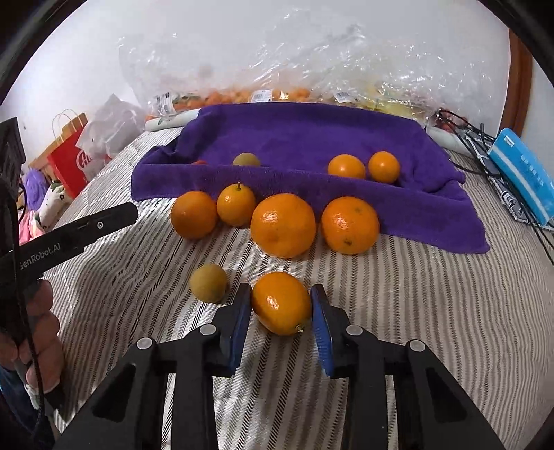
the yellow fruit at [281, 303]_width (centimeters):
3.0
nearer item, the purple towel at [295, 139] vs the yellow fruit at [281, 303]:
yellow fruit
